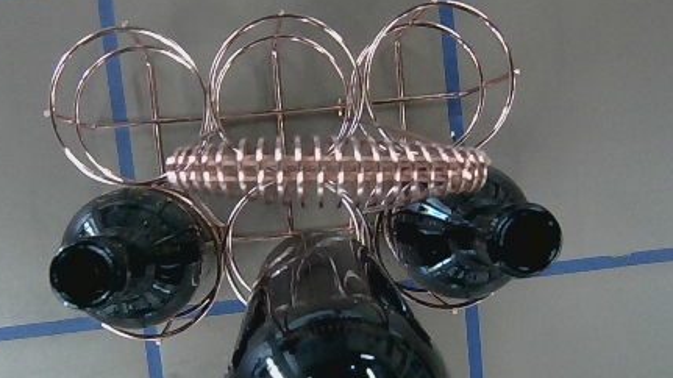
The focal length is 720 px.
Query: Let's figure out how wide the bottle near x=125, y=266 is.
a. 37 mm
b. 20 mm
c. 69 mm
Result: c.
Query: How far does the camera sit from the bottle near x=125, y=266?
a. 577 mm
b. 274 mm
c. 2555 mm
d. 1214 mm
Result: b.
